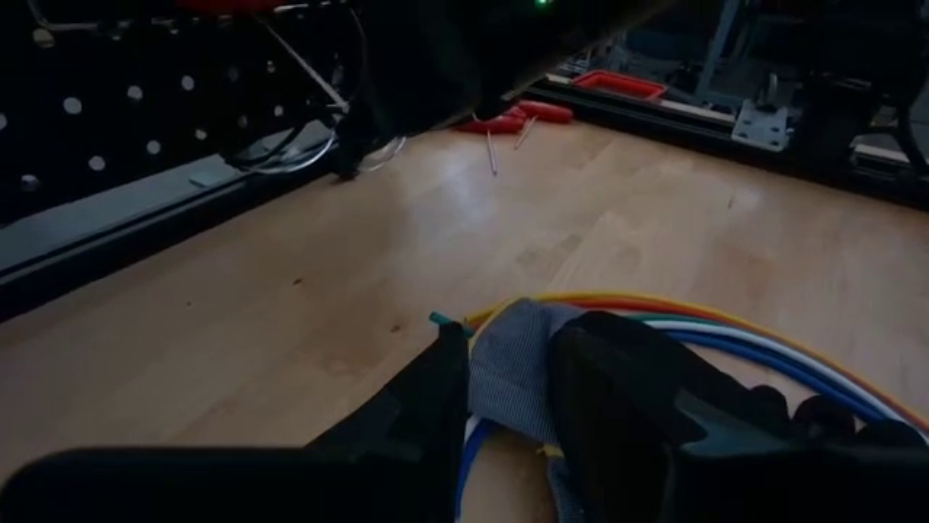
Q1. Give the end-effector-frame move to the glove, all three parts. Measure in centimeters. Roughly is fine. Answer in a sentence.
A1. Along the gripper's own axes, the glove is offset from the fingertips by 1 centimeter to the right, 5 centimeters down and 8 centimeters forward.

